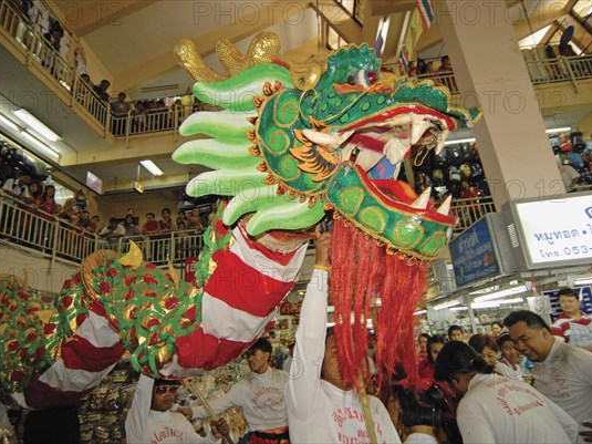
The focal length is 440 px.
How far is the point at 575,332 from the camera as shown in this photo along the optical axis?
3.46 m

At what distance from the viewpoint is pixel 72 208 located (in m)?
7.67

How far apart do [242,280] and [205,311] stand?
15 centimetres

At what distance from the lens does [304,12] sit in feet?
36.1

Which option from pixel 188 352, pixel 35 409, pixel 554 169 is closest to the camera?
pixel 188 352

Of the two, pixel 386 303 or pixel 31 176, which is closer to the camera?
pixel 386 303

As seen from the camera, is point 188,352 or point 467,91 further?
point 467,91

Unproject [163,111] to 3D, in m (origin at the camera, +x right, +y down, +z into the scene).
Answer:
(-3.01, -2.51, 9.93)

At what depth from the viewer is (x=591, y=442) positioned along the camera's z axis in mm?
2031

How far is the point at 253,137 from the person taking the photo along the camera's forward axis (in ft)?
3.64

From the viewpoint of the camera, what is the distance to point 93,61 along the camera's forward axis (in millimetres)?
10161

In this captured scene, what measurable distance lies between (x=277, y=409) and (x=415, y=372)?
239cm

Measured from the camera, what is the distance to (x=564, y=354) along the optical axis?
2.21 metres

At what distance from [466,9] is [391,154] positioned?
14.0 feet

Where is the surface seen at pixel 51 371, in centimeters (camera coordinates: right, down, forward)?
(-103, 63, 185)

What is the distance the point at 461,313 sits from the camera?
31.0ft

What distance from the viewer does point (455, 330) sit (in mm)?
4613

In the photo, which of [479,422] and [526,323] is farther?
[526,323]

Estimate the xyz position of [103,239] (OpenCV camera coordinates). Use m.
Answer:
(-3.50, 0.32, 7.99)

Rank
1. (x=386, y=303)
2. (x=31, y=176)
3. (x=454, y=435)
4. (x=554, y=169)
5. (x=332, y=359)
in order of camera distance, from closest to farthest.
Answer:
(x=386, y=303) < (x=332, y=359) < (x=454, y=435) < (x=554, y=169) < (x=31, y=176)

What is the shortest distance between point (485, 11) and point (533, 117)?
1.34 m

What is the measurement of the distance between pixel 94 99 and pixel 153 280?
8.83m

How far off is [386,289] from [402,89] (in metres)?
0.44
